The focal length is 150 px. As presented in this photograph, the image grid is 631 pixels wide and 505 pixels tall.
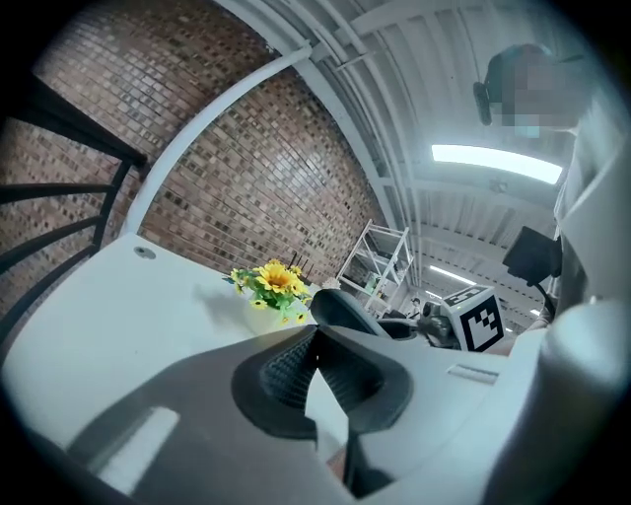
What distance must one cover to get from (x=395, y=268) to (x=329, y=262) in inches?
37.59

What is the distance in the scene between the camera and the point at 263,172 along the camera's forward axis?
3.485 feet

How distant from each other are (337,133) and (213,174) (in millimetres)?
1300

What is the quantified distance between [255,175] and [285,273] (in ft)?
3.272

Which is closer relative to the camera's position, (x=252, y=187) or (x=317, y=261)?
(x=252, y=187)

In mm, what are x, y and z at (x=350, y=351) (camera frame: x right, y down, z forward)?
(19, 54, 69)

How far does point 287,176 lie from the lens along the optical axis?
3.925 feet

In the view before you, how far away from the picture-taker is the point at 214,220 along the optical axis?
3.117 ft

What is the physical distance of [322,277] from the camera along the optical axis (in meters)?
1.917

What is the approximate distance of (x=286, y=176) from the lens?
1.190m

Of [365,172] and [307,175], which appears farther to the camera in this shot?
[365,172]

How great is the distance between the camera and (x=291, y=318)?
0.970 ft

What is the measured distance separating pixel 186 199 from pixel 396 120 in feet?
6.319

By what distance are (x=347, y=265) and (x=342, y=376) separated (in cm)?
210.0

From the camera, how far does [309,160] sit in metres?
1.271

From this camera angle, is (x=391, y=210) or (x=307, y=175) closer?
(x=307, y=175)

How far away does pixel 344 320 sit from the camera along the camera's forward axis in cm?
17.6

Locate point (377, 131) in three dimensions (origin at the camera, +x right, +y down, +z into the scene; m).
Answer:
(0.698, -1.321, 1.322)

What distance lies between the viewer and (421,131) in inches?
50.02

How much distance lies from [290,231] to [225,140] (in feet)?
3.016

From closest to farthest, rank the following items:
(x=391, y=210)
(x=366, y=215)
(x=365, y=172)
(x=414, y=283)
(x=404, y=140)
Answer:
(x=404, y=140) < (x=365, y=172) < (x=366, y=215) < (x=391, y=210) < (x=414, y=283)

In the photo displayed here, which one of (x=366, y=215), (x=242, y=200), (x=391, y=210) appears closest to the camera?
(x=242, y=200)

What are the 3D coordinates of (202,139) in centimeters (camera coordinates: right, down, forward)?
(-74.2, -73.8, 71.1)
